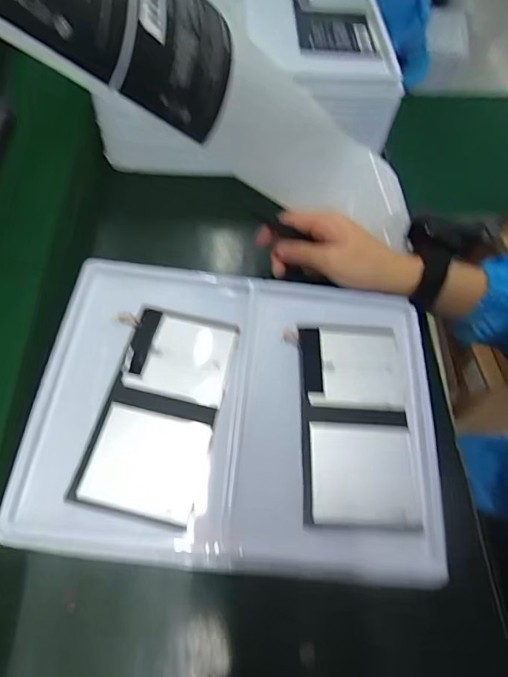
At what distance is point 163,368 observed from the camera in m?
0.380

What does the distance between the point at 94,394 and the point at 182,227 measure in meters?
0.220

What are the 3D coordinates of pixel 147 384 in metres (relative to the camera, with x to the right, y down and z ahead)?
(-0.089, 0.039, 0.371)

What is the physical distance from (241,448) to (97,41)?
280 mm

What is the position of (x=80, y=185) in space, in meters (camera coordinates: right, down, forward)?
(-0.172, -0.152, 0.435)

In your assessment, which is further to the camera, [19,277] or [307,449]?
[19,277]

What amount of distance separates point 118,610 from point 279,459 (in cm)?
22.3

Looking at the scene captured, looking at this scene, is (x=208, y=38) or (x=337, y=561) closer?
(x=208, y=38)

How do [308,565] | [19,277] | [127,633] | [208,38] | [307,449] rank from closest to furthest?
1. [208,38]
2. [308,565]
3. [307,449]
4. [127,633]
5. [19,277]

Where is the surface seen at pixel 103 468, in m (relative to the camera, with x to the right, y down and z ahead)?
(-0.114, 0.099, 0.336)

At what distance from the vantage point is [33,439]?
35.7 cm

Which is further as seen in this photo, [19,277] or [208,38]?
[19,277]

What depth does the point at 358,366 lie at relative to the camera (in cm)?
40.1

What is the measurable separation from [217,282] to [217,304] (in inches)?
0.95

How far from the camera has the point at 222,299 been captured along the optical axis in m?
0.418

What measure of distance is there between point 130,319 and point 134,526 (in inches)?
6.92

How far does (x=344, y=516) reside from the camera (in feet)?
1.107

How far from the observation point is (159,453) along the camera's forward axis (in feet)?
1.141

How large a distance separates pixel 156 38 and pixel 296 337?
10.43 inches

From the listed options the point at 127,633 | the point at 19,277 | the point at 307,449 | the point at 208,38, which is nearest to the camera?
the point at 208,38

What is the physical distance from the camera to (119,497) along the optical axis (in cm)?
32.7

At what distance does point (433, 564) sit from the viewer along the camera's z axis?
324 millimetres

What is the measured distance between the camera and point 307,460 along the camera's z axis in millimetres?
357
